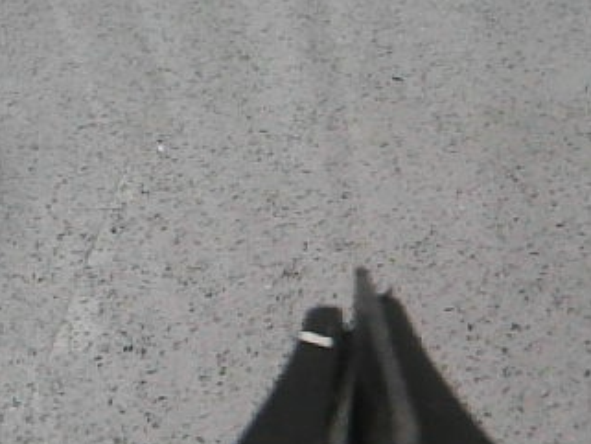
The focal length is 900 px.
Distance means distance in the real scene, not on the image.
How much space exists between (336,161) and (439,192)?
51mm

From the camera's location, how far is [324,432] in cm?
8.5

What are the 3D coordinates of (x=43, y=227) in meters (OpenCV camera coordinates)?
(-0.106, 0.002, 0.392)

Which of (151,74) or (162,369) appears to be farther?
(151,74)

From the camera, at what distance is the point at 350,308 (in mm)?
329

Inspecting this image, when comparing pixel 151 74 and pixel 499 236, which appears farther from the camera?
pixel 151 74

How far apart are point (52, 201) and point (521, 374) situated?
21.7 cm

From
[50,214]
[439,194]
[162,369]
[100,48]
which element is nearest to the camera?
[162,369]

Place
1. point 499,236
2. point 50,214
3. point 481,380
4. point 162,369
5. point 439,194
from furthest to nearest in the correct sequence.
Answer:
point 50,214 > point 439,194 > point 499,236 > point 162,369 > point 481,380

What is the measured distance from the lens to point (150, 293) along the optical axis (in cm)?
35.1

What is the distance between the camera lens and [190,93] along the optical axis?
0.452 meters

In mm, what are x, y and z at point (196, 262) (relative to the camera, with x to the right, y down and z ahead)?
(-39, 15, 360)

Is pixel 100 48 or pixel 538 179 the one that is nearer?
pixel 538 179

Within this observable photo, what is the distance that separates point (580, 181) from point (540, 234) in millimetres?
35

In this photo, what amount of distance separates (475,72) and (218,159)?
5.13 inches

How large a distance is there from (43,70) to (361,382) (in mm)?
435

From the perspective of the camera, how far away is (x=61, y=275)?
1.205 ft

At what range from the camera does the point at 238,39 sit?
1.595ft

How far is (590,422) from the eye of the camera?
0.917ft

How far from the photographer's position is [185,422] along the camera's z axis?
0.305m

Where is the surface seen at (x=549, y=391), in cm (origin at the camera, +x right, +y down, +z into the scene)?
(8.0, 5.3, 29.0)

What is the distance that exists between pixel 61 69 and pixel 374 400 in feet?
1.424

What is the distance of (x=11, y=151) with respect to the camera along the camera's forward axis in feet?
1.439
